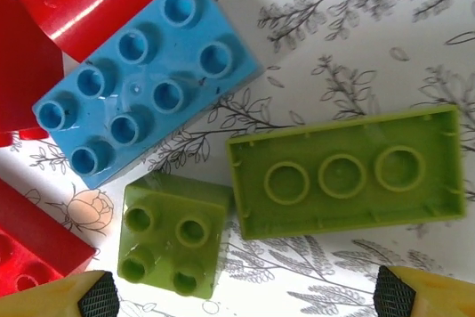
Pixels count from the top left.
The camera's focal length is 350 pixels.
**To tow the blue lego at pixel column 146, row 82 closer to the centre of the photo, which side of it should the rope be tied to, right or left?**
Right.

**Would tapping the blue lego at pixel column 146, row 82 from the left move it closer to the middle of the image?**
Yes.

